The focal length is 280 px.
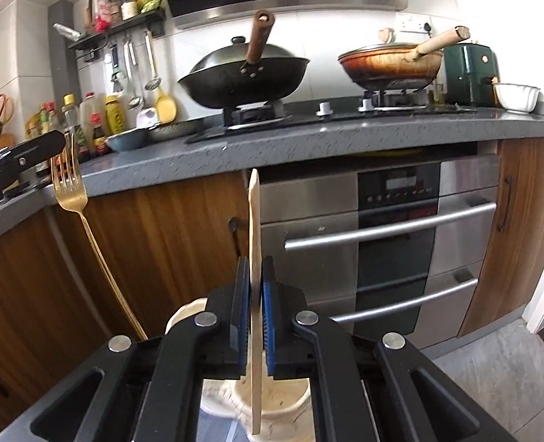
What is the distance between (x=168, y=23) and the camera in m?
0.79

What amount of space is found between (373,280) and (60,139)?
60.6 cm

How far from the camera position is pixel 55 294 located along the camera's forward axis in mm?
473

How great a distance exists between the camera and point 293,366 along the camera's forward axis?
0.07 metres

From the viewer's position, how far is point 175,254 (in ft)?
1.75

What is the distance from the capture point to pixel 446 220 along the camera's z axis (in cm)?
47.3

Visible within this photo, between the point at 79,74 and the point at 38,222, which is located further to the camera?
the point at 79,74

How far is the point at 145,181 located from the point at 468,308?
925 millimetres

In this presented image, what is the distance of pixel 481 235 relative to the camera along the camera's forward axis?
54.5 centimetres

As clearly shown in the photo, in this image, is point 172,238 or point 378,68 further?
point 378,68

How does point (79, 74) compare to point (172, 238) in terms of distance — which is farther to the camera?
point (79, 74)

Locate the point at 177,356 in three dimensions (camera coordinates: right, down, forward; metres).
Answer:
(-0.024, 0.036, 0.062)

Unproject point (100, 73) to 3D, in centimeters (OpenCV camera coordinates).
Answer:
(-68.8, -58.6, 83.2)

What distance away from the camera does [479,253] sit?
568 millimetres

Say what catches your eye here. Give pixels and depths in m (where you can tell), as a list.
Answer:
- gold fork [71,179]: 0.158 m
- wooden spatula [255,264]
- cream holder [283,420]: 0.201 m
- grey counter [301,143]: 0.424 m

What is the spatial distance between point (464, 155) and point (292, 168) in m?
0.39

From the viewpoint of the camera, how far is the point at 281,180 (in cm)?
48.5

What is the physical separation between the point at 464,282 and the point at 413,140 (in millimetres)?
408
